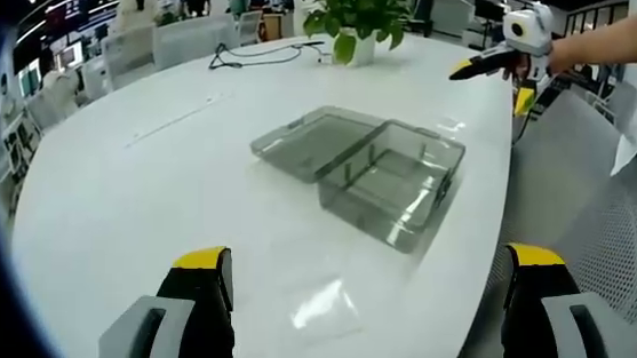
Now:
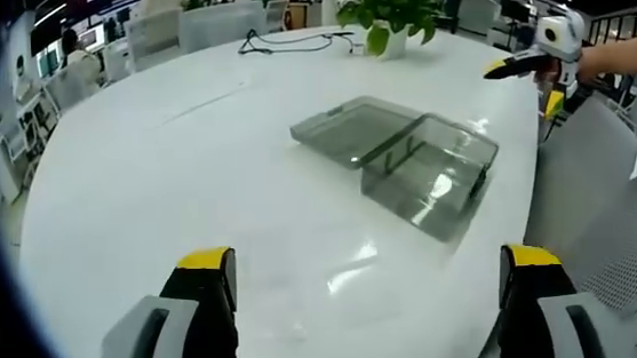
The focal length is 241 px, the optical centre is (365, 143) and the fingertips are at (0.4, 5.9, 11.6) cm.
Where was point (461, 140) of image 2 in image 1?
[426, 145]
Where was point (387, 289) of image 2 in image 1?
[348, 306]
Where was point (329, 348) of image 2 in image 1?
out of view
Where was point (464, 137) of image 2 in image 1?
[429, 142]
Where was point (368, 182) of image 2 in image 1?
[327, 195]
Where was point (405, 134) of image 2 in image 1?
[366, 143]
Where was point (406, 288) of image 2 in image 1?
[368, 305]
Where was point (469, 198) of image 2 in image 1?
[434, 205]
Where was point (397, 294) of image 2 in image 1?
[359, 311]
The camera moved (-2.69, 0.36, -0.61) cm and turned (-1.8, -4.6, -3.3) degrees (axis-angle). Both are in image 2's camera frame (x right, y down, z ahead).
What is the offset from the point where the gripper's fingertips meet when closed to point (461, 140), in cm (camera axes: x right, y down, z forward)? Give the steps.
Match in image 1: (426, 145)
Lens distortion: too large to triangulate
Estimated depth ≈ 32.6 cm
Right of the camera ≈ 13.7 cm
Down from the camera ≈ -0.5 cm
From the fingertips = (right, down, depth) - fingertips = (13.7, -0.5, 32.6) - (0.4, 5.9, 11.6) = (13.3, -6.4, 21.0) cm
Would the fingertips close on that exact spot? no
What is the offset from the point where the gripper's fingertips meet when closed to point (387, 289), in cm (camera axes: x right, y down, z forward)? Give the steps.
Match in image 1: (348, 306)
Lens distortion: too large to triangulate
Estimated depth ≈ 17.6 cm
Right of the camera ≈ 1.8 cm
Down from the camera ≈ 12.3 cm
From the fingertips = (right, down, depth) - fingertips = (1.8, 12.3, 17.6) - (0.4, 5.9, 11.6) = (1.4, 6.4, 6.0) cm
Would the fingertips close on that exact spot? no
